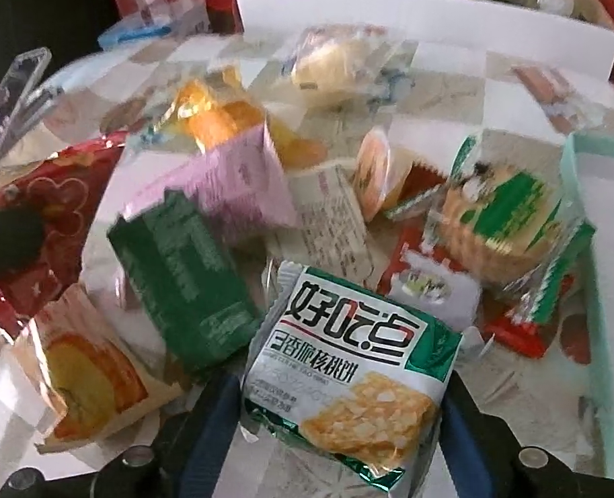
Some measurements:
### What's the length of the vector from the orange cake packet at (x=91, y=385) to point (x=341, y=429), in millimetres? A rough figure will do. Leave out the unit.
107

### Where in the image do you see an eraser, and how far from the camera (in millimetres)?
can't see any eraser

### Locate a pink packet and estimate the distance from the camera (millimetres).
(x=236, y=180), 180 millimetres

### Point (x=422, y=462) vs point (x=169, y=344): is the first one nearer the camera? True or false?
true

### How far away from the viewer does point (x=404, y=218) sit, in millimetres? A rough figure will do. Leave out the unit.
170

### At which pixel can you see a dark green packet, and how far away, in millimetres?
(x=182, y=281), 159 millimetres

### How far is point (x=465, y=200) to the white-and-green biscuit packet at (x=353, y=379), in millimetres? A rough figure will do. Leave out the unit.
89

